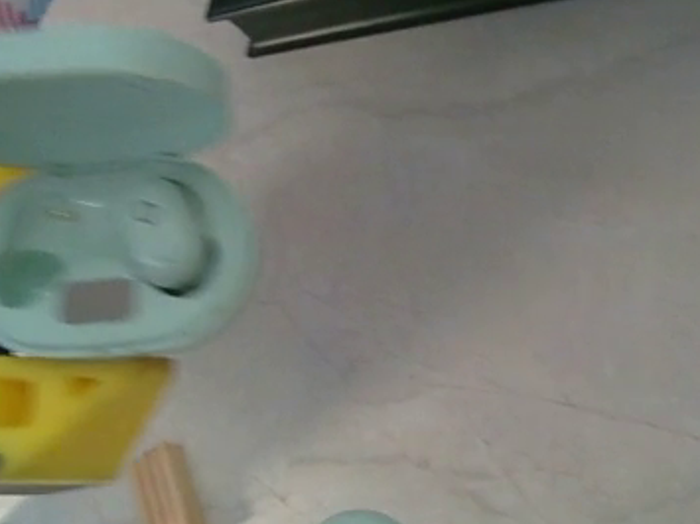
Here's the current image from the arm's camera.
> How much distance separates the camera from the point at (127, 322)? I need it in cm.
Approximately 14.7 cm
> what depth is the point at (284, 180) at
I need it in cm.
Approximately 44.3 cm
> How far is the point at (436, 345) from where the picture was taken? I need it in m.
Approximately 0.360 m
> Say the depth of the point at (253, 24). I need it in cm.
Approximately 46.5 cm
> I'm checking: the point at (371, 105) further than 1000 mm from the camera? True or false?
False
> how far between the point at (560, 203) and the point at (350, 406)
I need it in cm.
Approximately 13.7 cm
